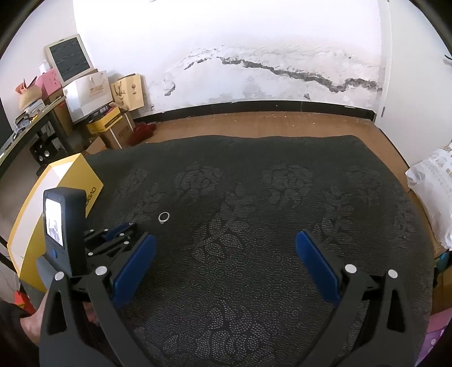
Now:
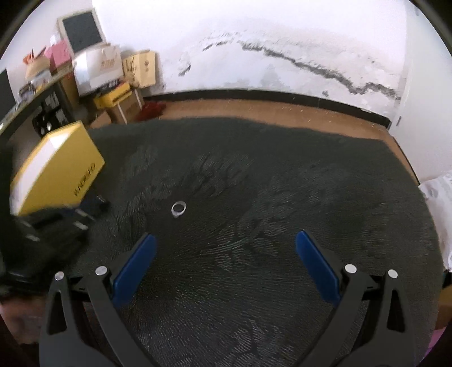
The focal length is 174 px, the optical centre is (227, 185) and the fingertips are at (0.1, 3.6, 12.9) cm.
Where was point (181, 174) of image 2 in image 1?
[165, 189]
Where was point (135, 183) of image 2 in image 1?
[129, 200]
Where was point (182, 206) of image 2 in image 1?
[166, 214]
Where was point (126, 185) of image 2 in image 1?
[122, 203]
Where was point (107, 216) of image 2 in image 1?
[107, 229]
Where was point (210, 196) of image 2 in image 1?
[188, 205]
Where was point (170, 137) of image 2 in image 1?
[156, 160]
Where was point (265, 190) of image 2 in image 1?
[237, 196]
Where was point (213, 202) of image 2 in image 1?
[191, 209]
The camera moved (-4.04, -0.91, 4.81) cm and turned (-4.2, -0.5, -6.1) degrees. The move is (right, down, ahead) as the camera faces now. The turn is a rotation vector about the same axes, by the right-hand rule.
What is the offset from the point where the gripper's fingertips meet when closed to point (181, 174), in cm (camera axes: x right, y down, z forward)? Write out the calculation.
Same point in image 1: (165, 189)
Lens distortion: too large to triangulate
Depth by eye ≈ 25.8 cm
Right of the camera ≈ -7.0 cm
Down from the camera ≈ -1.7 cm
From the fingertips = (right, down, depth) - fingertips = (-7.0, -1.7, 25.8) - (0.1, 3.6, 12.9) = (-7.1, -5.3, 12.9) cm
Between the fingers? no
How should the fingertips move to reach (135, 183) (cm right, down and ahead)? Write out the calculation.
Same point in image 1: (129, 200)
Lens distortion: too large to triangulate
Depth by eye ≈ 25.6 cm
Right of the camera ≈ -15.1 cm
Down from the camera ≈ -0.4 cm
From the fingertips = (right, down, depth) - fingertips = (-15.1, -0.4, 25.6) - (0.1, 3.6, 12.9) = (-15.2, -4.0, 12.7) cm
Between the fingers? no
